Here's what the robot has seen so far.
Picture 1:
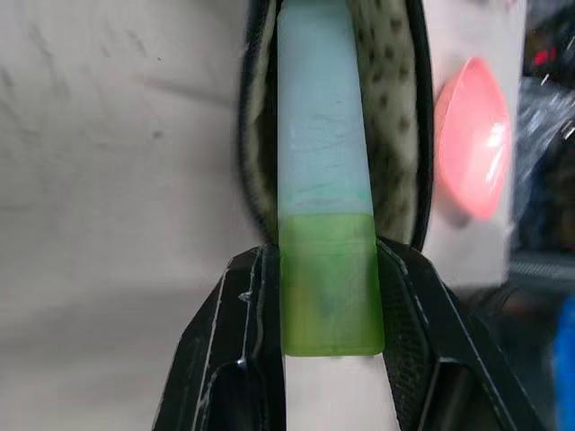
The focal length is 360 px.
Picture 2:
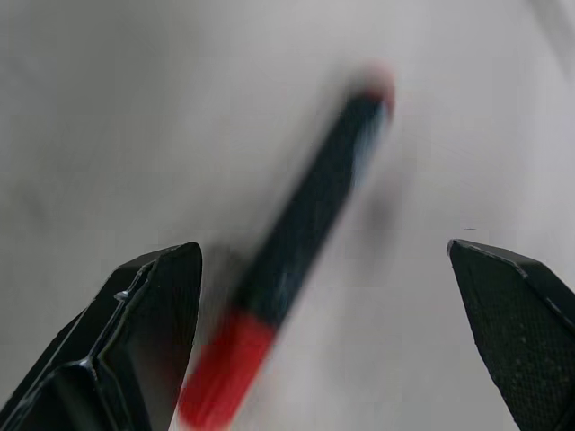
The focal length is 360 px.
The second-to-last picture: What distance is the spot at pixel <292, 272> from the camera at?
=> 8.9 centimeters
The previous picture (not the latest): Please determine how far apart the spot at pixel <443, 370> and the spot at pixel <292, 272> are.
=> 4.1 centimeters
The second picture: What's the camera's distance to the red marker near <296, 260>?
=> 11.4 centimeters
